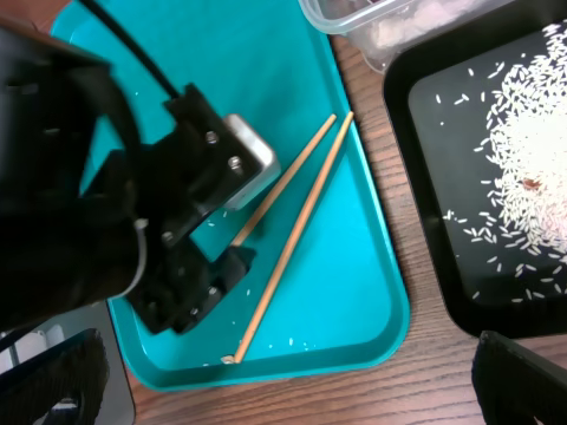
The picture puts point (x=125, y=252) at a depth of 0.193 metres.
The vector from point (x=440, y=131) to point (x=92, y=287) has a length of 0.236 metres.
From the viewpoint of this photo, point (x=176, y=360) is 0.390 metres away.
